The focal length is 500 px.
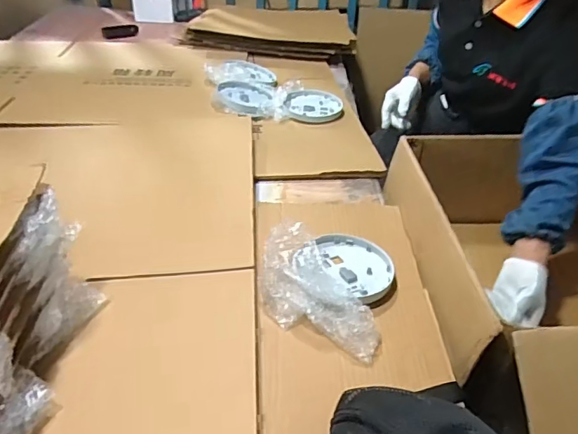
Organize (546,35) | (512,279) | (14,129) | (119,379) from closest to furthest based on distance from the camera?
(119,379)
(512,279)
(546,35)
(14,129)

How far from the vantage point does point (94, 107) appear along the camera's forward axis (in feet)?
3.380

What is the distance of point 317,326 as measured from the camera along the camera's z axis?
60.5 centimetres

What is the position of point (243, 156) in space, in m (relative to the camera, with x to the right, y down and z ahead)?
(-0.079, -0.105, 0.860)

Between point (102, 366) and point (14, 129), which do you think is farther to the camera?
point (14, 129)

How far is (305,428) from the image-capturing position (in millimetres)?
506

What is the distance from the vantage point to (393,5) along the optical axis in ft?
5.762

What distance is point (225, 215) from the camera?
75.8 cm

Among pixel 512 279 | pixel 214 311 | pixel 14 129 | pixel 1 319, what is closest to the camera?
pixel 1 319

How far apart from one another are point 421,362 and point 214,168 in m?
0.463

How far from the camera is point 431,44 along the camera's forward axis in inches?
44.75

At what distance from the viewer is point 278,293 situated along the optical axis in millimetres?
623

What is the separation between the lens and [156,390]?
0.516 m

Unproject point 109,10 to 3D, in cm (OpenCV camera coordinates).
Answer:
(-56.5, -64.9, 159.3)

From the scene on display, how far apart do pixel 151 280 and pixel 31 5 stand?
1.499 metres

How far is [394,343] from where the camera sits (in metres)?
0.598

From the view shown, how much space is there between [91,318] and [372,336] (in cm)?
32.8

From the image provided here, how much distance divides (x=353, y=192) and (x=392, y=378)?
15.47 inches

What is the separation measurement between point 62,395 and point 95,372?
0.117ft

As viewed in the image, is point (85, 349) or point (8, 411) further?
point (85, 349)

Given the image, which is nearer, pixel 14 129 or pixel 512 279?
pixel 512 279

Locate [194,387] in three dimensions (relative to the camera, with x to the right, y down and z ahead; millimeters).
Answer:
(-97, 176, 519)

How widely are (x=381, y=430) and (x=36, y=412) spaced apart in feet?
1.061
